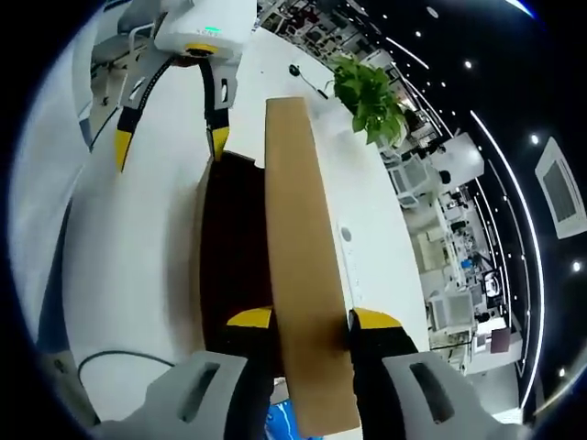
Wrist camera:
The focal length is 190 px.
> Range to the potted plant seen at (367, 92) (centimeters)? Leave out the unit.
51.2
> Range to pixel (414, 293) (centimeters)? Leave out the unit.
72.2
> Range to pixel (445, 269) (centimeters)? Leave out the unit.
228.9
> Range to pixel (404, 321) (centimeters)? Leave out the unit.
58.7
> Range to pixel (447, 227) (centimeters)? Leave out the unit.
280.5
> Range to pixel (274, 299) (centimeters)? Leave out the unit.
9.9
